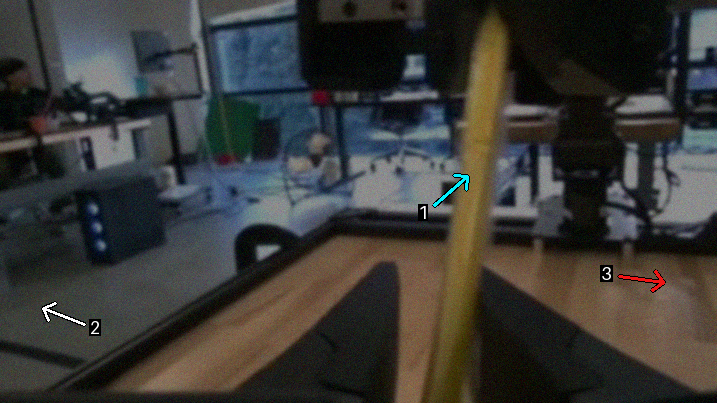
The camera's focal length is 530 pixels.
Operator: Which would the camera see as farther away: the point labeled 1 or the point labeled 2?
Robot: The point labeled 2 is further.
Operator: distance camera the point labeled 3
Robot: 0.57 meters from the camera.
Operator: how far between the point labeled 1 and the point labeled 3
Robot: That's roughly 0.57 meters.
